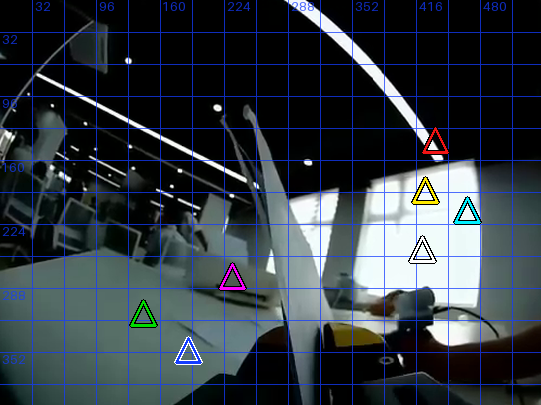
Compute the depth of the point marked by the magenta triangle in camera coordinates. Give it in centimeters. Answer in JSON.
{"result_cm": 84}
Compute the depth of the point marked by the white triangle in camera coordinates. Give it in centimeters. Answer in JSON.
{"result_cm": 216}
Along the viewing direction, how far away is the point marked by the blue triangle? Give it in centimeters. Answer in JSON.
{"result_cm": 23}
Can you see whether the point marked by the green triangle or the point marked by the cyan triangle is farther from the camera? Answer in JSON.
{"result": "point marked by the cyan triangle"}
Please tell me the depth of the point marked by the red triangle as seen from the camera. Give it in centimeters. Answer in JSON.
{"result_cm": 188}
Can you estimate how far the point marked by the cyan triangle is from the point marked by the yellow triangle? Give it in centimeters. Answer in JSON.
{"result_cm": 70}
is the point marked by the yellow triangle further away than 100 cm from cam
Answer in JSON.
{"result": true}
